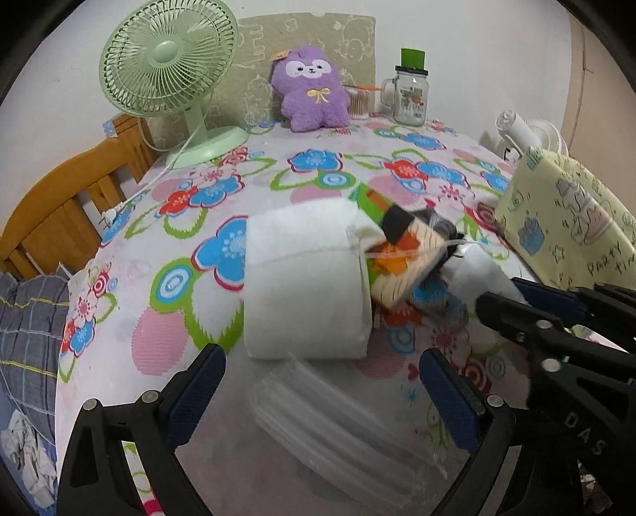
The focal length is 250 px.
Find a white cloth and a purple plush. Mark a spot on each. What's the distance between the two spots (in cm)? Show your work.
White cloth: pixel (305, 291), depth ≈ 12.5 cm
Purple plush: pixel (308, 81), depth ≈ 34.6 cm
Gap across the image ≈ 37.0 cm
Depth gap = 34.6 - 12.5 = 22.1 cm
Total distance = sqrt(gap across the image^2 + depth gap^2) = sqrt(37.0^2 + 22.1^2) = 43.1 cm
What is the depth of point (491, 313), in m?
0.10
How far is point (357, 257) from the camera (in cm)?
12.7
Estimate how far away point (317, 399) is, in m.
0.12
